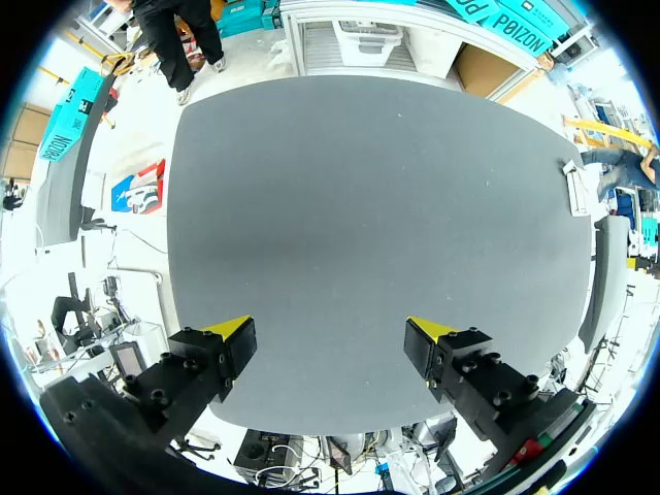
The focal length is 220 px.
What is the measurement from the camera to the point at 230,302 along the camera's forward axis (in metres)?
0.322

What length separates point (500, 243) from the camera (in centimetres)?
31.6

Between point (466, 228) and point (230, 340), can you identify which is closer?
point (230, 340)

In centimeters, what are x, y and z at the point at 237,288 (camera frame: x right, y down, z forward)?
(-14.6, 6.7, 32.2)

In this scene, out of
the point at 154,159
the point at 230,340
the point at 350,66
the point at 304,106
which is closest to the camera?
the point at 230,340

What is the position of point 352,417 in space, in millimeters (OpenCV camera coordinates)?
(44, 335, 329)

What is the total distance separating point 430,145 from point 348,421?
534 millimetres

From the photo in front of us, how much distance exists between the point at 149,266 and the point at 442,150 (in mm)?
1612

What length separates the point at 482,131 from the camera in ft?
1.016

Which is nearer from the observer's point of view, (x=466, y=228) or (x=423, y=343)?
(x=423, y=343)

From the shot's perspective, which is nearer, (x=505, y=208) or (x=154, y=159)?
(x=505, y=208)

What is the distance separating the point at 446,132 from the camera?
1.021 ft

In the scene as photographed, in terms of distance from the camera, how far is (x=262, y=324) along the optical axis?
1.060 feet

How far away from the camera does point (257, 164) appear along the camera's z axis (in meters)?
0.315

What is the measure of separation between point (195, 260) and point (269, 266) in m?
0.137

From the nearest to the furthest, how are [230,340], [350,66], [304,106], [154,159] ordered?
[230,340], [304,106], [350,66], [154,159]

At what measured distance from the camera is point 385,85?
310mm

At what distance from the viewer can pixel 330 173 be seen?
0.315 meters

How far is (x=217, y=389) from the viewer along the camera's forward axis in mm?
65

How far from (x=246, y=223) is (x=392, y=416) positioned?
17.94 inches

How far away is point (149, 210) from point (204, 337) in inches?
59.90

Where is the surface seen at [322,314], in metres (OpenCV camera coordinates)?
(-0.011, 0.104, 0.322)

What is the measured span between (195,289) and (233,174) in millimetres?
205
